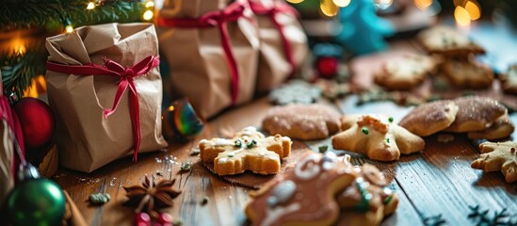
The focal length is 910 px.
Can you estimate how far the christmas cookie at (376,137) is from the brown paper gift bag at (101,90) (centimetres)? Roughly is fine.
I'd say 19cm.

What is the direct line distance between the star anise pod at (152,194) and the cookie with white icing at (246,153) (centimetres)? Roughly is fine.
Estimated: 7cm.

does the camera sit more than 100cm from the cookie with white icing at (246,153)
No.

What's the z-distance of the star anise pod at (152,194) from the camera (centimetres)? Roughly is fine.
About 57cm.

For this image, determine the depth of the brown paper gift bag at (101,90). Measure in centimetres. Roughly is fine.
It's roughly 60cm from the lens.

Guess how far the christmas cookie at (376,137) is from the lens. Measure in centimetres. Roughly is fine.
Close to 63cm.

Estimate how far from the lens the spot at pixel (72,37) is. Measure in centimetres. Roughly is fine.
I'd estimate 60cm.

Please tell me the depth of the spot at pixel (188,39) as seen from the camera. Measure in centimetres. Roughly is fine.
I'd estimate 68cm.

